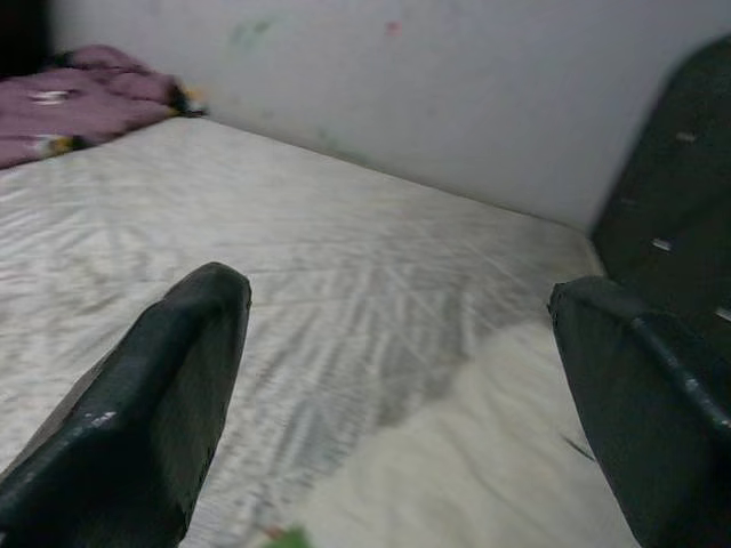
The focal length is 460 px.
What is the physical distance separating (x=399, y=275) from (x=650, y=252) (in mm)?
500

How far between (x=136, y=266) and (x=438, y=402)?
0.556m

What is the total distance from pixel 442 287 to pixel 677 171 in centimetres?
51.4

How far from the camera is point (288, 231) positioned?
3.209 ft

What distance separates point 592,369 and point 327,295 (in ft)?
2.416

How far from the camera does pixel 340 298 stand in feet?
2.669

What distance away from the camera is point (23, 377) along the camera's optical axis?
54.6cm

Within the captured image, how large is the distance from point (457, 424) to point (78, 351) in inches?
18.98

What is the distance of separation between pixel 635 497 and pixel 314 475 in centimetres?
49.6

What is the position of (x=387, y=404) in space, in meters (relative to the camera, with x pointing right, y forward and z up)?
(0.030, 0.630, -0.183)

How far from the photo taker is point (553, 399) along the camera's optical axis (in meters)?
0.479

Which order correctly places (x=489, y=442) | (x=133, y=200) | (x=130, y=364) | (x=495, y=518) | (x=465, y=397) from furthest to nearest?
1. (x=133, y=200)
2. (x=465, y=397)
3. (x=489, y=442)
4. (x=495, y=518)
5. (x=130, y=364)

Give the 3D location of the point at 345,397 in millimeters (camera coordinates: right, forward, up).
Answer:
(-27, 625, -173)

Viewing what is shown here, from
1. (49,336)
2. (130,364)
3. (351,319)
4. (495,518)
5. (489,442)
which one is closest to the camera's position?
(130,364)

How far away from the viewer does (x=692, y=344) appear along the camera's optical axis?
0.224 ft

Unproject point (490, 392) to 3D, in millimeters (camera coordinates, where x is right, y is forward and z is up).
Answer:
(131, 488, -129)

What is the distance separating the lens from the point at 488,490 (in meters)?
0.364

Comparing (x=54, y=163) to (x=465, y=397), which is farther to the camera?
(x=54, y=163)

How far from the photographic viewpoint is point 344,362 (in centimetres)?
68.2

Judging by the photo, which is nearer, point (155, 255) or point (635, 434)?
point (635, 434)

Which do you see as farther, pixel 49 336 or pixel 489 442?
pixel 49 336

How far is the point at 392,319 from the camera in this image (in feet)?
2.604

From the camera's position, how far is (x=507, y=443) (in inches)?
16.10
